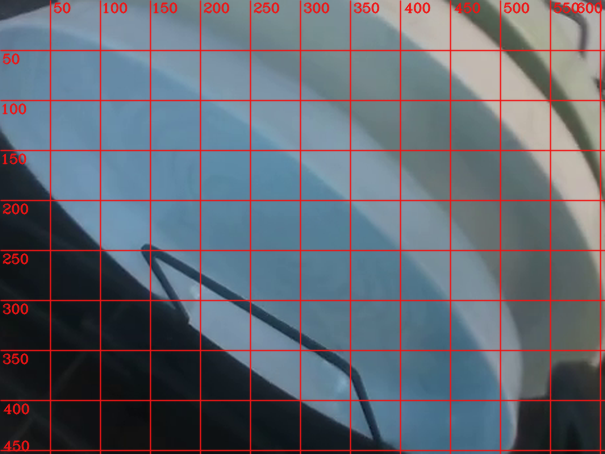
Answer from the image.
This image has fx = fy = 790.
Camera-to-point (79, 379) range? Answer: From the viewpoint of this photo, point (79, 379) is 34.0 centimeters away.
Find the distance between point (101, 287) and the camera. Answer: Point (101, 287) has a depth from the camera of 35.9 centimeters.
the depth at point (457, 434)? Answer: Point (457, 434) sits 24.2 centimeters from the camera.
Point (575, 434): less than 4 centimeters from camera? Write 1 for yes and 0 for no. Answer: 0
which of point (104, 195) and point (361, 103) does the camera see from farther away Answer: Of point (104, 195) and point (361, 103), the one farther from the camera is point (104, 195).
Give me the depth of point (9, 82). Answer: The range from the camera to point (9, 82) is 24.3 centimeters.
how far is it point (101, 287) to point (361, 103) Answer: The straight-line distance between point (101, 287) and point (361, 103) is 21.8 centimeters.
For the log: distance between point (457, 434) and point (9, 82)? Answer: Straight-line distance, point (457, 434) to point (9, 82): 17.3 centimeters.
